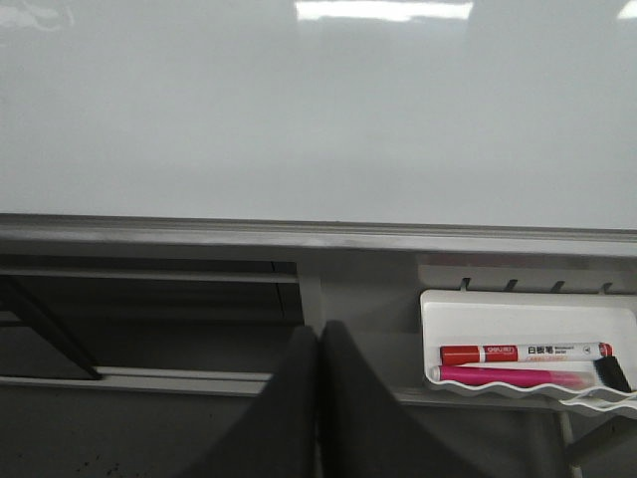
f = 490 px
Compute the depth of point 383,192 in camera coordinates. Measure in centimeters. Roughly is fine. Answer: 31 cm
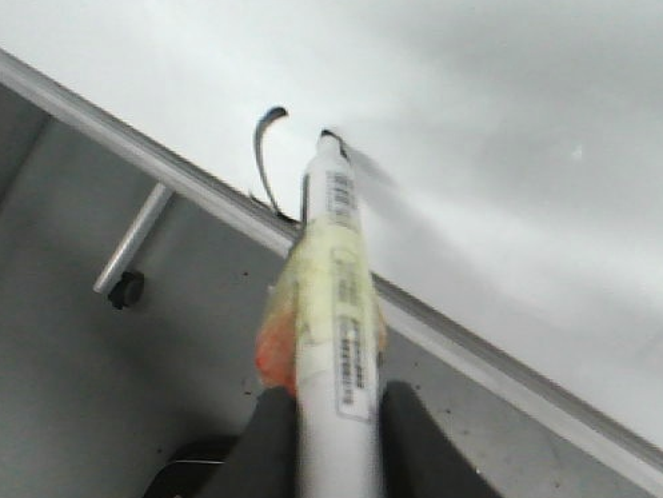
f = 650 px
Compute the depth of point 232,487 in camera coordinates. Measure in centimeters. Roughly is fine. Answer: 8 cm
